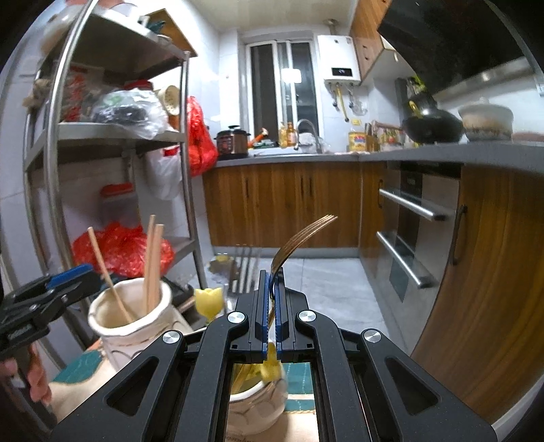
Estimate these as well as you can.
Question: Which sits in front relative to the camera, the gold fork seen at (299, 238) or point (198, 78)?
Answer: The gold fork seen at (299, 238) is in front.

Question: Distance from camera: which is greater, point (386, 164) or point (270, 225)?
Answer: Point (270, 225).

Question: If I'm looking through this camera, how far away is point (253, 48)?
Answer: About 1.78 m from the camera.

Question: From this vantage point, how far off is point (357, 133)?
Answer: It's roughly 1.55 m from the lens.

Question: What depth would a depth sensor at the camera report for point (281, 191)?
Answer: Roughly 1.51 m.

